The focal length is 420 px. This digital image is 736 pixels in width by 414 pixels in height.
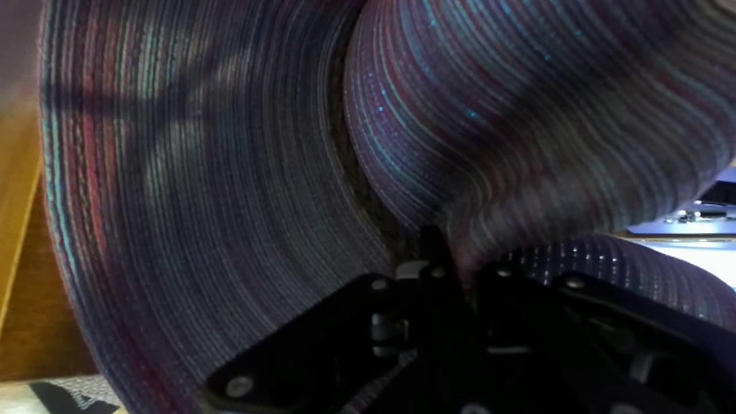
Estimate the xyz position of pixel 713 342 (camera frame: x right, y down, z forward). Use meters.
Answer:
(0.077, 0.030, 0.095)

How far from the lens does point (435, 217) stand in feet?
0.509

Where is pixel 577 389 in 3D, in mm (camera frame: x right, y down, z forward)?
(37, 32, 75)

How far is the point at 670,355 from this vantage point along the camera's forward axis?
3.86 inches

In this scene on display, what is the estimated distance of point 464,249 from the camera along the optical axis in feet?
0.444

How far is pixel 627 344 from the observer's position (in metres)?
0.106

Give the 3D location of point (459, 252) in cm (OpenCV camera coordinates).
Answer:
(2.9, 1.4, 13.8)

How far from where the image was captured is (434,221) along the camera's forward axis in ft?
0.512

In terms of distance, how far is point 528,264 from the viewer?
0.130 meters

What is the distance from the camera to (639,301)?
0.110 metres

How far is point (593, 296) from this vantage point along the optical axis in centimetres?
11.3

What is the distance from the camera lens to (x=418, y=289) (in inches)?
4.74

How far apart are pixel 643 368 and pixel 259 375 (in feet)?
0.300

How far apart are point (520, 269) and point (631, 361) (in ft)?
0.122
